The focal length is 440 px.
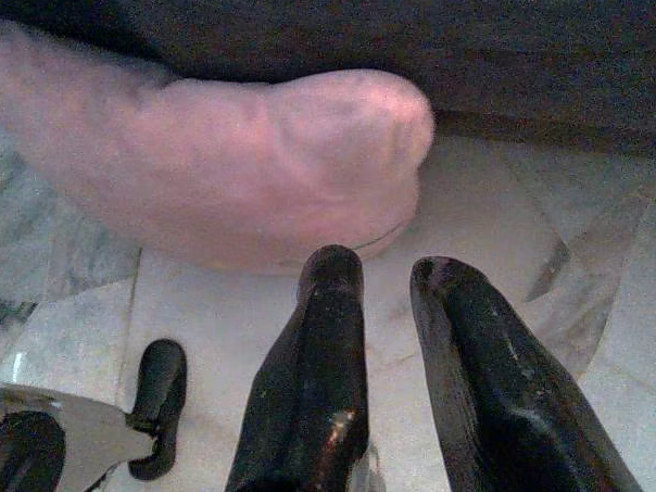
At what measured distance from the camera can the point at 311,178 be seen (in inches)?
14.93

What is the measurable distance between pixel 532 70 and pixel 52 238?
0.717m

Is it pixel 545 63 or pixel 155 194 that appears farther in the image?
pixel 155 194

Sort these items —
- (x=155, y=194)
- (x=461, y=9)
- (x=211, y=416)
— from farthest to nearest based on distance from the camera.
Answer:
(x=211, y=416) → (x=155, y=194) → (x=461, y=9)

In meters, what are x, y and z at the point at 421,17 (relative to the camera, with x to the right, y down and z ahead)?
(0.064, -0.156, 0.300)

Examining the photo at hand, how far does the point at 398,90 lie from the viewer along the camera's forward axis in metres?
0.344

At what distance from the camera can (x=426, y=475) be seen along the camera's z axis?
24.27 inches

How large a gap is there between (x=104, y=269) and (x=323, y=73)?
0.516 meters

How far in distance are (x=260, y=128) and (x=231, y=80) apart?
0.193 feet

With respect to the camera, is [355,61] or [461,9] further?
[355,61]

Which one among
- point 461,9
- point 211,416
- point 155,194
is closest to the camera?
point 461,9

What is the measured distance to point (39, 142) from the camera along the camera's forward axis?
0.405 meters

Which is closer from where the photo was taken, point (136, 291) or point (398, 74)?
point (398, 74)

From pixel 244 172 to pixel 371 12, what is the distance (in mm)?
161

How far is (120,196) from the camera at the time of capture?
429 mm

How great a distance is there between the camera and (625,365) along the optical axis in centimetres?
64.0

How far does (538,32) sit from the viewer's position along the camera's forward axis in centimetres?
30.2

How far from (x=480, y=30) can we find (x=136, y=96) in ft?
0.944

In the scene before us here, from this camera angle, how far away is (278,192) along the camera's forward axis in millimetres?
391

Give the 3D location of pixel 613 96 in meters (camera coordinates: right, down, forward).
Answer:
(0.233, -0.123, 0.361)

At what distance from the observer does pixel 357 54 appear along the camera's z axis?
0.336 metres

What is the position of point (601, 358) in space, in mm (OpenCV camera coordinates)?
(396, 164, 641)

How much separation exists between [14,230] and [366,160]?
25.48 inches
